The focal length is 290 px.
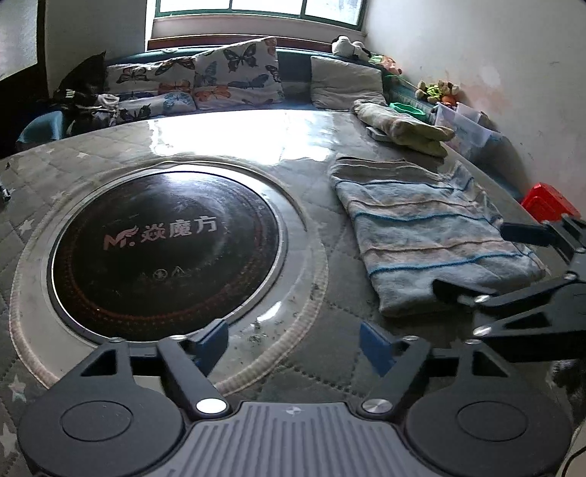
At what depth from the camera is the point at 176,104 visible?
143.0cm

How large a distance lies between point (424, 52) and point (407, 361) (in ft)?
8.469

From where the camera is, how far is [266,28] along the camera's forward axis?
2084 millimetres

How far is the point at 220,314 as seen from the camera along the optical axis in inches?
7.76

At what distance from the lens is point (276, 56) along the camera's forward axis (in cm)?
163.3

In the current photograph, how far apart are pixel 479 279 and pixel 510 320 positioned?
116mm

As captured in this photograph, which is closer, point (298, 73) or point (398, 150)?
point (398, 150)

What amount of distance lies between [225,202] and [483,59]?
2116 millimetres

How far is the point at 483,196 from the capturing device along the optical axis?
12.03 inches

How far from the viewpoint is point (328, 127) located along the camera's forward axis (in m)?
0.510

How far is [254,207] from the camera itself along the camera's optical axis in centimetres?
29.6

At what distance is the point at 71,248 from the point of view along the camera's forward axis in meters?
0.218

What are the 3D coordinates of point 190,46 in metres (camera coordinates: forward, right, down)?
(1.723, -0.784, -1.496)

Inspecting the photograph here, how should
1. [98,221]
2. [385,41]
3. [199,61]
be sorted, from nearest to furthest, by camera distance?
[98,221] < [199,61] < [385,41]

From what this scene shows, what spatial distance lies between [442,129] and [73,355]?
0.671 meters

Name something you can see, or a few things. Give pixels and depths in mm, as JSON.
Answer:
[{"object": "bench", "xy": [312, 148], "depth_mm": 421}]

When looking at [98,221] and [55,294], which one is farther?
[98,221]

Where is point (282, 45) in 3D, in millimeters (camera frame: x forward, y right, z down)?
(1963, -87, -1605)
